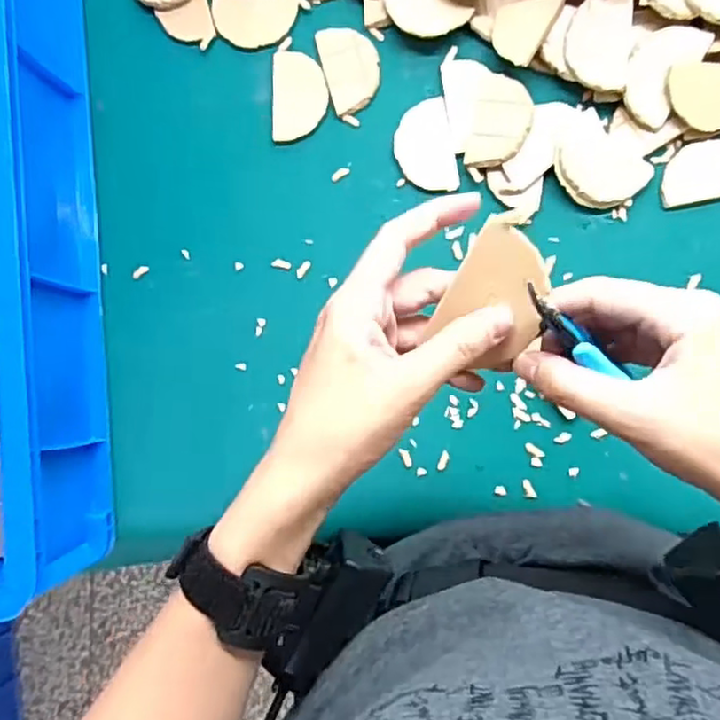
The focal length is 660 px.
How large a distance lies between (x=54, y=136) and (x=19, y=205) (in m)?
0.11

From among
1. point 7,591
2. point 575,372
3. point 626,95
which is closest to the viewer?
point 575,372

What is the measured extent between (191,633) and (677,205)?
42.2cm

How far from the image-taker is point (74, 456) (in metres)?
0.51

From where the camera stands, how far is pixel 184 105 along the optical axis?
0.53 meters

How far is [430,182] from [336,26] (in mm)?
146

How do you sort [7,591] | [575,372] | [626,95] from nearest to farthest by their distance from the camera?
1. [575,372]
2. [7,591]
3. [626,95]

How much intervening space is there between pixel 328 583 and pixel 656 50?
1.355 ft

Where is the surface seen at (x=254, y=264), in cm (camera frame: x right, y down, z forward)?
(-8.4, -7.6, 51.9)

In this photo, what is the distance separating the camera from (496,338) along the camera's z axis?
0.923ft

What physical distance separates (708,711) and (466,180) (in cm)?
38.1

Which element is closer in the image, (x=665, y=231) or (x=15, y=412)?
(x=15, y=412)

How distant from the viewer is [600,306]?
27.1 cm

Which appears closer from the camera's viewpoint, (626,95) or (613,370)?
(613,370)

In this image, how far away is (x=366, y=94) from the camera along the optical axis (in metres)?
0.51

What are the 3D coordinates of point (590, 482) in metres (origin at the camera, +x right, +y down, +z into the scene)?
(0.165, 0.088, 0.468)

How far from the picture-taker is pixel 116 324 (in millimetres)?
528

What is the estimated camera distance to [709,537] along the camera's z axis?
29.9 cm

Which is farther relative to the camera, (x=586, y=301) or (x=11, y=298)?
(x=11, y=298)

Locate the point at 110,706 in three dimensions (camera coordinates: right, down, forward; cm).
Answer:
(-10.7, 14.8, 28.1)

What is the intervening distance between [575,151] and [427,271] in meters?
0.24

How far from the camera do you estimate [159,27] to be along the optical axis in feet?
1.75

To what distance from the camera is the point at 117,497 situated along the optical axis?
520 mm
